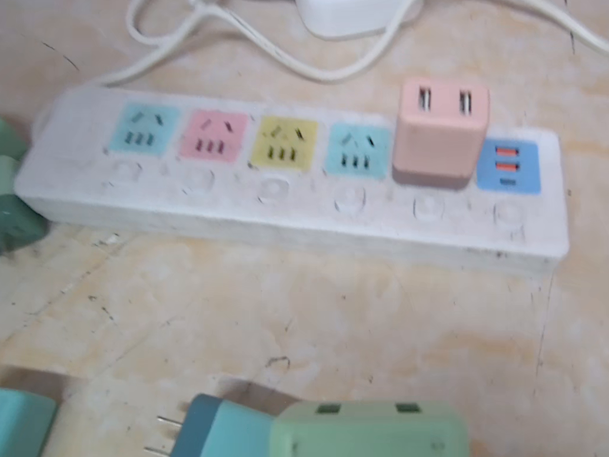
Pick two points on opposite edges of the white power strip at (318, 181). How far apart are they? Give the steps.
Physical size ≈ 29.8 cm
Edge pixels: (28, 154), (564, 205)
Apparent size = √((564 - 28)² + (205 - 154)²) = 538 px
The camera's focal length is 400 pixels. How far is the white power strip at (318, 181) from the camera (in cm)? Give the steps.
Depth = focal length × physical size / apparent size = 400 × 29.8 / 538 = 22.2 cm
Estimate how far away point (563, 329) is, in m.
0.212
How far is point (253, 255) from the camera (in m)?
0.232
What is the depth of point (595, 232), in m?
0.235
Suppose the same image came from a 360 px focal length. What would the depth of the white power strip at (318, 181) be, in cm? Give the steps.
Depth = focal length × physical size / apparent size = 360 × 29.8 / 538 = 19.9 cm
